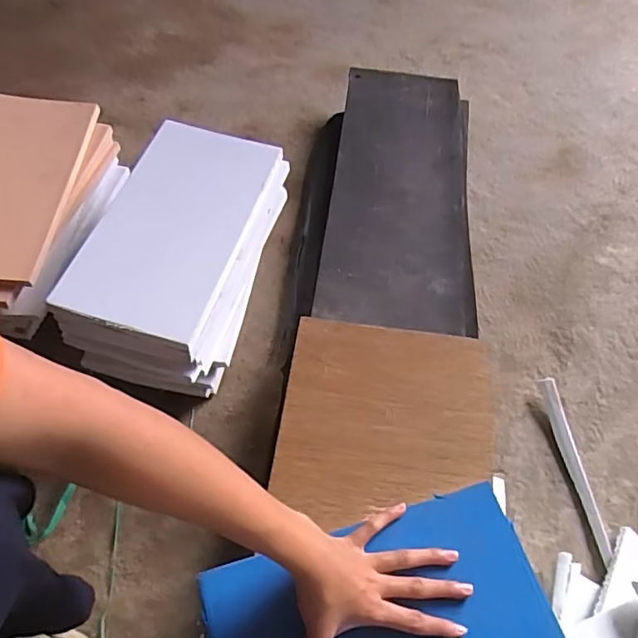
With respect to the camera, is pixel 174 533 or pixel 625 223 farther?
pixel 625 223

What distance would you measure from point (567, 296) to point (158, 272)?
55.4 centimetres

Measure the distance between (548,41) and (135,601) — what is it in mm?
1174

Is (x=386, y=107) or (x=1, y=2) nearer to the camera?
(x=386, y=107)

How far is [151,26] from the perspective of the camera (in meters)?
1.046

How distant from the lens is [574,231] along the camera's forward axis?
816mm

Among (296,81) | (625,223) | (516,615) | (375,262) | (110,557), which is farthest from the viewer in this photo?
(296,81)

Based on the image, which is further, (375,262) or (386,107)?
(386,107)

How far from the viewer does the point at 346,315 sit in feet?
2.166

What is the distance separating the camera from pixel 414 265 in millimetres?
702

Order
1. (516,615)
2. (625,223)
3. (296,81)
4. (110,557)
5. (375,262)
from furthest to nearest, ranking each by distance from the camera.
1. (296,81)
2. (625,223)
3. (375,262)
4. (110,557)
5. (516,615)

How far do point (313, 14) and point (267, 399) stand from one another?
34.15 inches

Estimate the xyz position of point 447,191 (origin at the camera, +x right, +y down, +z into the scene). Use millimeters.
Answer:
(185, -184, 770)

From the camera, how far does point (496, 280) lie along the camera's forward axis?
0.766 m

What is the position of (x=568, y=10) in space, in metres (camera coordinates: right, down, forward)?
(0.543, -0.672, 1.163)

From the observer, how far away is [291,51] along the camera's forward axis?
40.21 inches

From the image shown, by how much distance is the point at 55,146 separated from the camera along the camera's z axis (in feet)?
2.172

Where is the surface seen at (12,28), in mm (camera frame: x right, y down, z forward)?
(-581, -551, 1014)

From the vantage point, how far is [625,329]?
0.725 metres

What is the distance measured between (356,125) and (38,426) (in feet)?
2.391

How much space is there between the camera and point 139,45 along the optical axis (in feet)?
3.271

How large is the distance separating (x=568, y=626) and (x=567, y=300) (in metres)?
0.418

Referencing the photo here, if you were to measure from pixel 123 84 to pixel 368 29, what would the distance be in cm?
50.5
